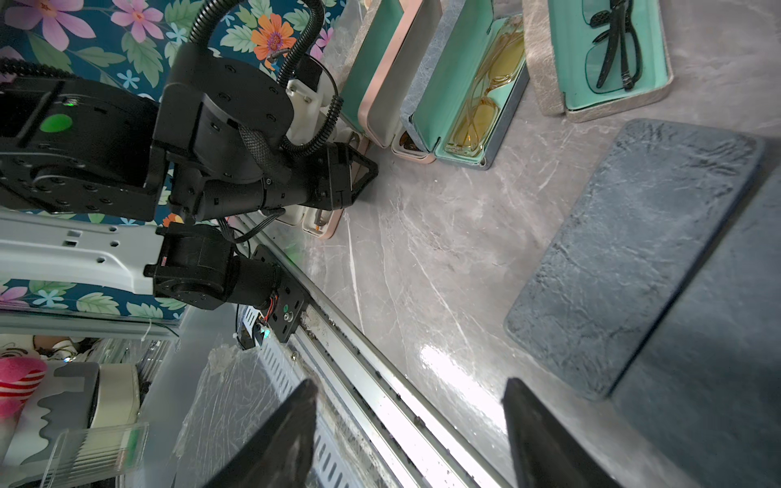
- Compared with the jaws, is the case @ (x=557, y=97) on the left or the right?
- right
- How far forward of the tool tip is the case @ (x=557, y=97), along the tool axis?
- 16.9 centimeters
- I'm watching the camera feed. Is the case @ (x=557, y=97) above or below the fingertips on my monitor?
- above
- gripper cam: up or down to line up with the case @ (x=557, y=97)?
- up
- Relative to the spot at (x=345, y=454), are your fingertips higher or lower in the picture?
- higher
